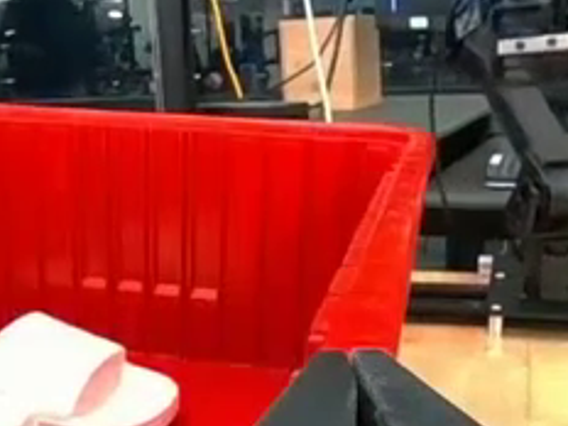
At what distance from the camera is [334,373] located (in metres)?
0.094

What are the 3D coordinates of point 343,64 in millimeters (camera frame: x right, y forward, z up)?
(105, 1419, 261)

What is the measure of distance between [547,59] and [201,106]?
834 mm

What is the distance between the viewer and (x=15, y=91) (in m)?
4.422

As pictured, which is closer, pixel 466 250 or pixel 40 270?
pixel 40 270

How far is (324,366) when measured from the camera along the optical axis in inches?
3.78

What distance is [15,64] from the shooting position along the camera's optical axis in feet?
14.425

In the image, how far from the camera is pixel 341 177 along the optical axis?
0.602 m

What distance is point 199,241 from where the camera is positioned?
641 millimetres

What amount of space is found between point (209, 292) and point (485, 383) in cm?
23.7

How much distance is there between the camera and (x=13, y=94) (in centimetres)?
442.9

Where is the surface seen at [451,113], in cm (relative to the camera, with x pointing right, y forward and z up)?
(28.5, 136.1, 16.8)

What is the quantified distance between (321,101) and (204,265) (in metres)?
0.780

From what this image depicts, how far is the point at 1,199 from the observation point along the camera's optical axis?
67.6 centimetres

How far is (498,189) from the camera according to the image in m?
1.081

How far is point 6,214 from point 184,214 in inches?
6.43

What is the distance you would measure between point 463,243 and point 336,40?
1.588 ft

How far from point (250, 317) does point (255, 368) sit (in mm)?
43

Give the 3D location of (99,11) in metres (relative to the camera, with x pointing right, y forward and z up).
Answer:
(-0.973, 4.200, 1.058)

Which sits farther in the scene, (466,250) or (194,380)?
(466,250)
